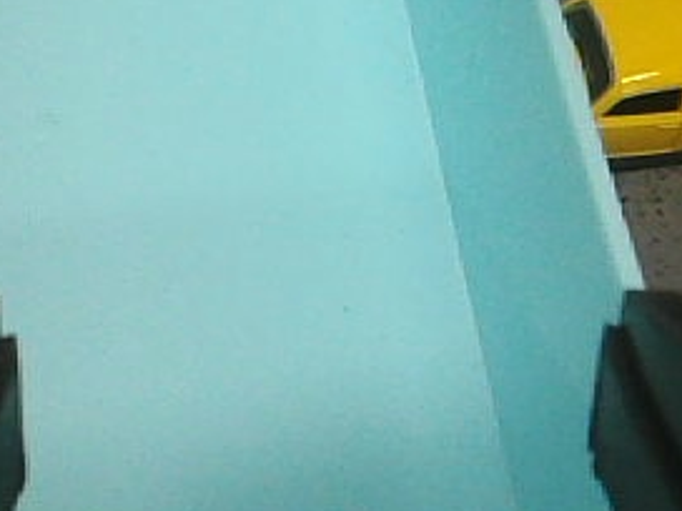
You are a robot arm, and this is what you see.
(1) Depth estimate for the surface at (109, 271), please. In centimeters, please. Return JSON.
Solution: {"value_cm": 32.3}
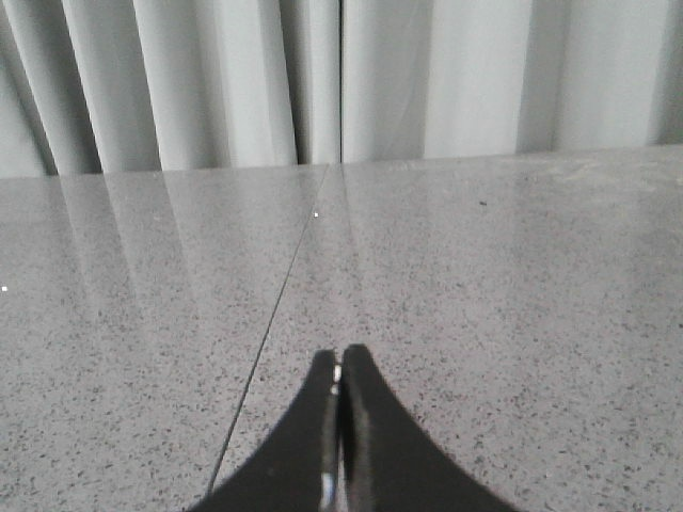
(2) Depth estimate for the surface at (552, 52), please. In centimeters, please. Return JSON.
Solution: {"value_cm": 66.0}
